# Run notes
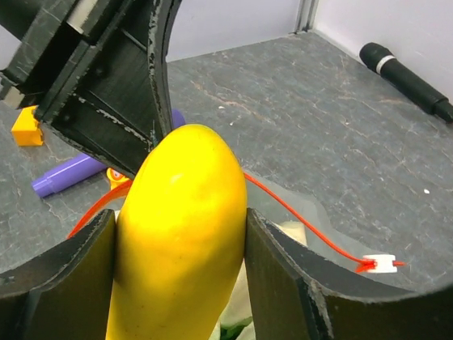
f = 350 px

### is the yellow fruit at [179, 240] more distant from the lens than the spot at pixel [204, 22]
no

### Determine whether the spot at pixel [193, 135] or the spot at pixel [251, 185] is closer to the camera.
the spot at pixel [193, 135]

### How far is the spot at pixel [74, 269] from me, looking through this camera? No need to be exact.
around 81 millimetres

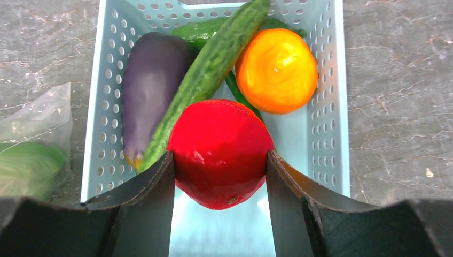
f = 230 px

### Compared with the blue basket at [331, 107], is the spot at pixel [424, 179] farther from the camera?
yes

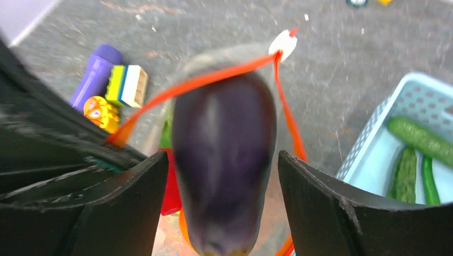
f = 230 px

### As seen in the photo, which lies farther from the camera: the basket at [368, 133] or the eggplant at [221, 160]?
the basket

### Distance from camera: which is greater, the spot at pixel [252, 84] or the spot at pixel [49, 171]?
the spot at pixel [252, 84]

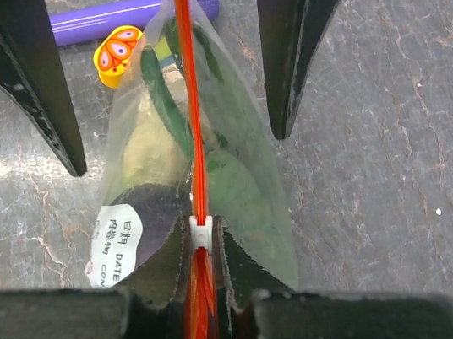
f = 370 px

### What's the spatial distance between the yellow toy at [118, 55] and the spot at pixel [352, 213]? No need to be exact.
around 306 millimetres

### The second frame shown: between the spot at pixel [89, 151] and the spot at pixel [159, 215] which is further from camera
the spot at pixel [89, 151]

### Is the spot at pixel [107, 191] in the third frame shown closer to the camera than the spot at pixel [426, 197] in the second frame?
yes

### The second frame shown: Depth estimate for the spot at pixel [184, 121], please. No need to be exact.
around 141 millimetres

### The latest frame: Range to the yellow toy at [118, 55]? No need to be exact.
around 378 millimetres

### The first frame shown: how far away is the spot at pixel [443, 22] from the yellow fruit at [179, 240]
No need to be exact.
around 660 millimetres

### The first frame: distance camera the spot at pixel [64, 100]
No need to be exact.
around 164 millimetres

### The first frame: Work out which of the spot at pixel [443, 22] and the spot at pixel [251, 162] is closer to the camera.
the spot at pixel [251, 162]

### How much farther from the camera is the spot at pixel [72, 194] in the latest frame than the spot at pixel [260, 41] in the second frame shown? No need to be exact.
159 millimetres

